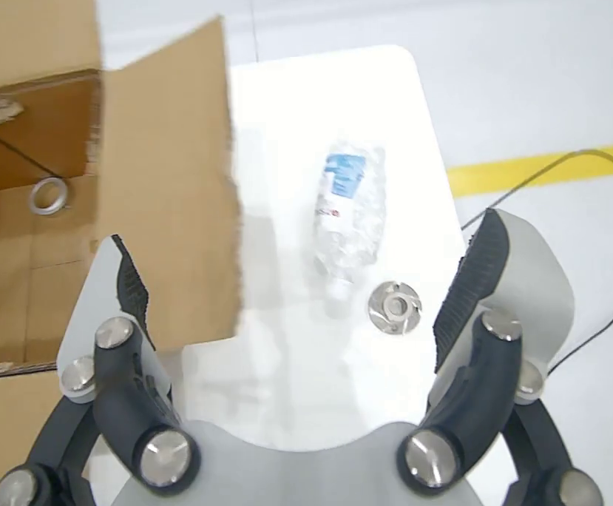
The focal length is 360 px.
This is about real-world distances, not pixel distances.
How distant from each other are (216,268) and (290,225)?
0.677 feet

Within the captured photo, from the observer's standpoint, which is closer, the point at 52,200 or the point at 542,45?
the point at 52,200

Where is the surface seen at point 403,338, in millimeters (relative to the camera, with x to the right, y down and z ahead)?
(100, 91, 387)

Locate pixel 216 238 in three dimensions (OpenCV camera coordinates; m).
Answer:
(-0.054, -0.006, 0.222)

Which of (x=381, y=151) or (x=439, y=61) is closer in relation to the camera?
(x=381, y=151)

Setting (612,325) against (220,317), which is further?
(612,325)

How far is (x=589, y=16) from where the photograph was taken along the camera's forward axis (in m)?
1.159

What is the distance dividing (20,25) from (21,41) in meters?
0.016

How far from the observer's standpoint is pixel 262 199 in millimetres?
427

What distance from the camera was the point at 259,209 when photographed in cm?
42.5

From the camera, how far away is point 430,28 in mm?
1178

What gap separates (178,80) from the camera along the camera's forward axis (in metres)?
0.246

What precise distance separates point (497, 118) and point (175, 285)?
47.20 inches

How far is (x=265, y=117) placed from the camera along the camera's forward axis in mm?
446

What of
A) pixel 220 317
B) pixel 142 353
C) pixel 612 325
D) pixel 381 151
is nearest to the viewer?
pixel 142 353

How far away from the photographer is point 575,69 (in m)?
1.117

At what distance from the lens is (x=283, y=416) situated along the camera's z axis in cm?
38.5

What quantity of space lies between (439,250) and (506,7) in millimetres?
1337

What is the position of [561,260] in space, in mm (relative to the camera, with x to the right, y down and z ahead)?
(711, 31, 983)

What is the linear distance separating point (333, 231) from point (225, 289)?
171 mm

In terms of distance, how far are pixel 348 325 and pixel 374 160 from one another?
0.575 ft

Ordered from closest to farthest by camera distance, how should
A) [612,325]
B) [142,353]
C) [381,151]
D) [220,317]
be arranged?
[142,353], [220,317], [381,151], [612,325]

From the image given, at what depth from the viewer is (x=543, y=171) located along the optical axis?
104.7 cm
